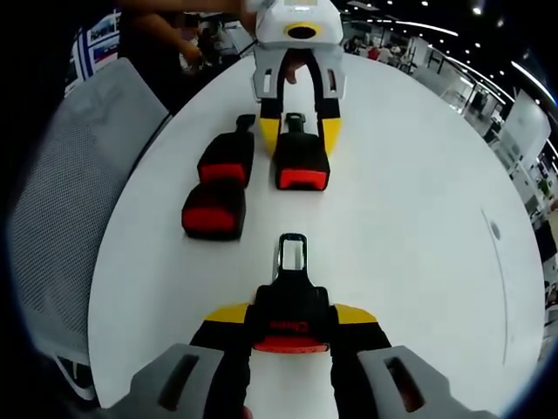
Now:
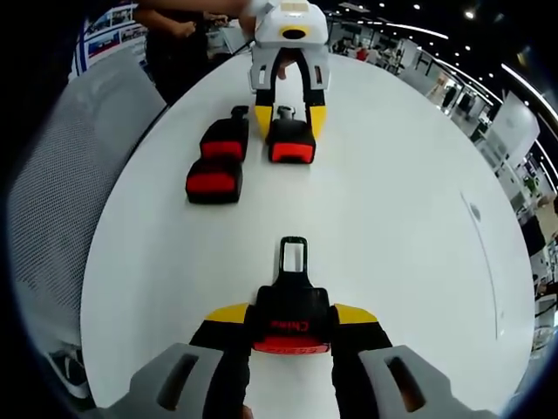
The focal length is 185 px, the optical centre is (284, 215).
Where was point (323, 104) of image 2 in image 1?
[337, 115]
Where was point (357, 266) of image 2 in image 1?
[370, 309]
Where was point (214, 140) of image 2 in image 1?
[213, 163]
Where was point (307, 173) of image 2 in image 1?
[320, 199]
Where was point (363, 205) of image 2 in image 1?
[381, 236]
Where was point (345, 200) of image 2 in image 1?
[362, 231]
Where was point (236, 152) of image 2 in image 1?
[239, 176]
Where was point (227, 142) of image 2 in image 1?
[229, 165]
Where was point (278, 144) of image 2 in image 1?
[286, 169]
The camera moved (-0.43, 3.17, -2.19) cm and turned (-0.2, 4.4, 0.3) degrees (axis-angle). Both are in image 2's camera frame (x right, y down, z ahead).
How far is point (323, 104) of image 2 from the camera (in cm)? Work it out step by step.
Match in image 1: (337, 115)
Lens distortion: too large to triangulate
Estimated depth ≈ 20.6 cm
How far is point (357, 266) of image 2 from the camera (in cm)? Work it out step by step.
Match in image 1: (370, 309)
Lens distortion: too large to triangulate
Estimated depth ≈ 15.9 cm
